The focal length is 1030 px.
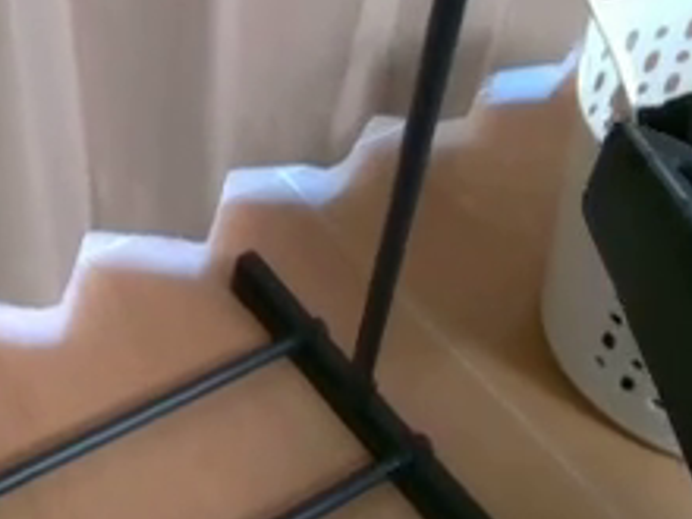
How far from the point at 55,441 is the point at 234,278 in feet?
0.895

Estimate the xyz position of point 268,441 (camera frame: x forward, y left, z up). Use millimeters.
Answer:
(1027, 79, -178)

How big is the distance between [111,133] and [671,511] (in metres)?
0.644

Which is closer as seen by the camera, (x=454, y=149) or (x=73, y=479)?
(x=73, y=479)

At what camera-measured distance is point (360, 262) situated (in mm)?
1207

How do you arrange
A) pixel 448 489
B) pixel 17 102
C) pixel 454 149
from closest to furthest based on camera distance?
pixel 17 102
pixel 448 489
pixel 454 149

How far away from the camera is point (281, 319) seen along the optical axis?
1.102m

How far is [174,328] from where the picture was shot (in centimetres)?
110.7

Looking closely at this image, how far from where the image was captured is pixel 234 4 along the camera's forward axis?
38.21 inches

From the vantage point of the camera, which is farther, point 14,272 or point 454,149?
point 454,149

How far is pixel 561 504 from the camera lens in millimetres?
1028

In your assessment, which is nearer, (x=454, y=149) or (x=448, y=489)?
(x=448, y=489)

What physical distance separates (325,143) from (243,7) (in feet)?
0.761

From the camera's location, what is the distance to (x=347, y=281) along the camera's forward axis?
1.186 metres

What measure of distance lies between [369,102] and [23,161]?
0.458m

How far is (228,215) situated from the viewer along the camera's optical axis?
1231 millimetres

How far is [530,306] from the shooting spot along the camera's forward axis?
1197mm

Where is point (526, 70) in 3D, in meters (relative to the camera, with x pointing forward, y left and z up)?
(1.445, -0.233, 0.255)

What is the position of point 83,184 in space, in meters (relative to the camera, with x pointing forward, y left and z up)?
(1.064, 0.279, 0.081)

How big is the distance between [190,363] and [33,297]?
0.180m

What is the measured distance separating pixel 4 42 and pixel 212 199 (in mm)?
367

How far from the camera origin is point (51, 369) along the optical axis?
1.048 m

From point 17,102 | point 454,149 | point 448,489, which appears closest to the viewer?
point 17,102
